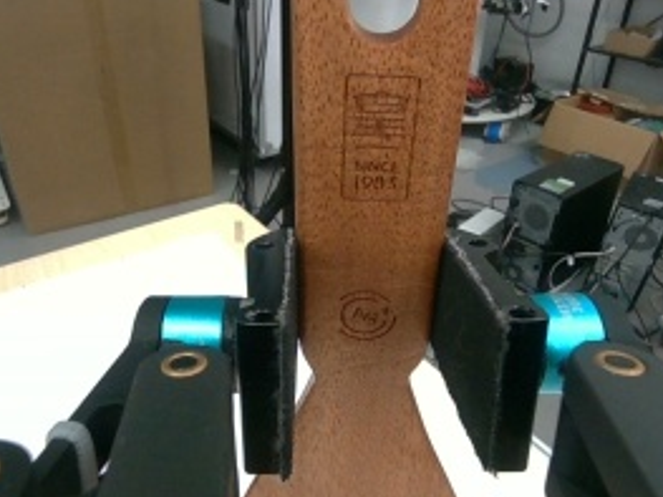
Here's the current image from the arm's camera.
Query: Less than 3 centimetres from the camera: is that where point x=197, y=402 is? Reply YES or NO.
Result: NO
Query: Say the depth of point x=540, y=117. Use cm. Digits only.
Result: 313.8
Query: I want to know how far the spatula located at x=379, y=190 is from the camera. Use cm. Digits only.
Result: 9.0
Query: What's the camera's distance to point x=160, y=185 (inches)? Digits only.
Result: 84.2
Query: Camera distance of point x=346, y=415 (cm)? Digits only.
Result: 10.9
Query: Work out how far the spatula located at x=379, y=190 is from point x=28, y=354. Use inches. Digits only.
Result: 23.9
